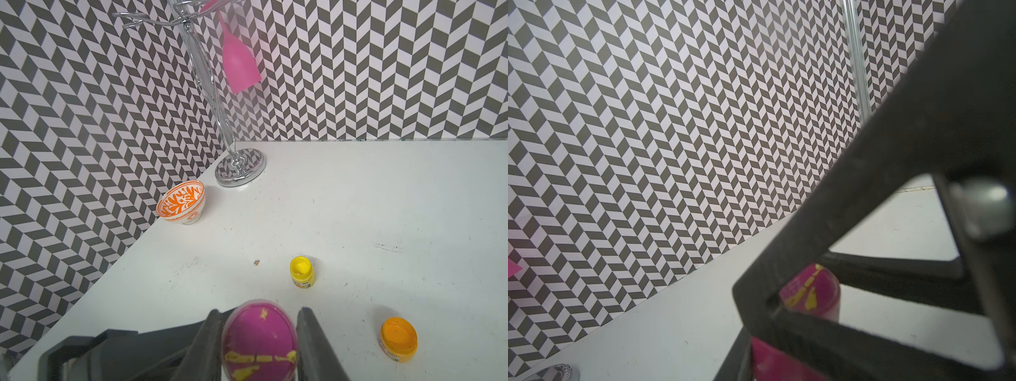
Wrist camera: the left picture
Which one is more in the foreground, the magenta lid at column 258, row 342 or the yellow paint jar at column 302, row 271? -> the magenta lid
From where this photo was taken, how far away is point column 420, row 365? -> 0.21 m
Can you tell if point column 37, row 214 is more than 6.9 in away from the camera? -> yes
